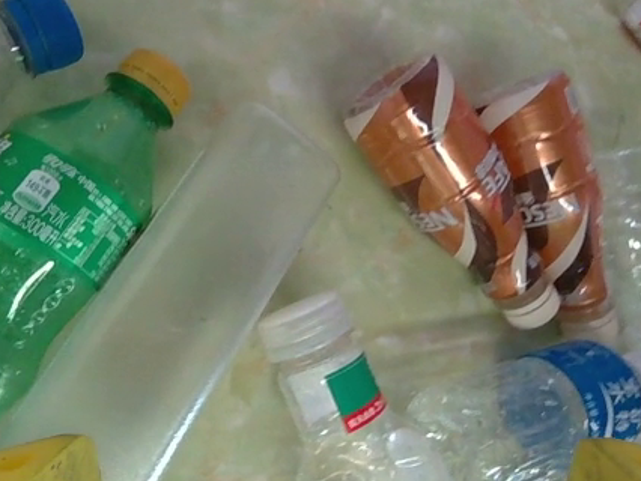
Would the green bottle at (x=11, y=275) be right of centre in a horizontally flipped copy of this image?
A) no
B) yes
B) yes
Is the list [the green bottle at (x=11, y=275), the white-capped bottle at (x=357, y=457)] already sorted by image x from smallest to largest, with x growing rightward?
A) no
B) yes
B) yes
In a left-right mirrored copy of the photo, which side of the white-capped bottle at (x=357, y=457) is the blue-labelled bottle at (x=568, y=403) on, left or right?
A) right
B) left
B) left
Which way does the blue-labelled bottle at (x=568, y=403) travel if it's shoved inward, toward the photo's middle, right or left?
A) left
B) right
A) left
